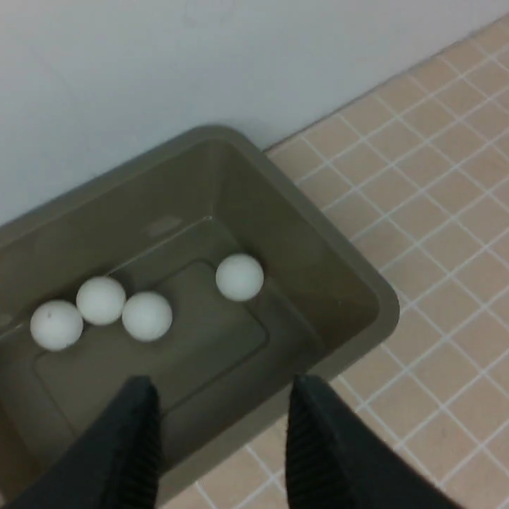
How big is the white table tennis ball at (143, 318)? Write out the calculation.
Actual size ≈ 4.0 cm
Edges: (129, 333), (165, 298)
Size in the image = √((165 - 129)² + (333 - 298)²) = 50 px
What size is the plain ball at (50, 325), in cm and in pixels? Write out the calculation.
Actual size ≈ 4.1 cm
Edges: (30, 325), (83, 325)
Size in the image = 83 - 30 = 53 px
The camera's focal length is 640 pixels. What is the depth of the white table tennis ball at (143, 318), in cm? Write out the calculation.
Distance = focal length × actual size / size in the image = 640 × 4.0 / 50 = 51.2 cm
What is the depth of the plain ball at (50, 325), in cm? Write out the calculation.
Distance = focal length × actual size / size in the image = 640 × 4.1 / 53 = 49.5 cm
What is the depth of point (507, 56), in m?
0.71
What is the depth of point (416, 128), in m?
0.65
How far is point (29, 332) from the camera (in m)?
0.53
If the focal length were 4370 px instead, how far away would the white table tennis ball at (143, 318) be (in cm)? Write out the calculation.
Distance = focal length × actual size / size in the image = 4370 × 4.0 / 50 = 349.6 cm
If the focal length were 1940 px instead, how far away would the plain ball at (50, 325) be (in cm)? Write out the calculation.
Distance = focal length × actual size / size in the image = 1940 × 4.1 / 53 = 150.1 cm
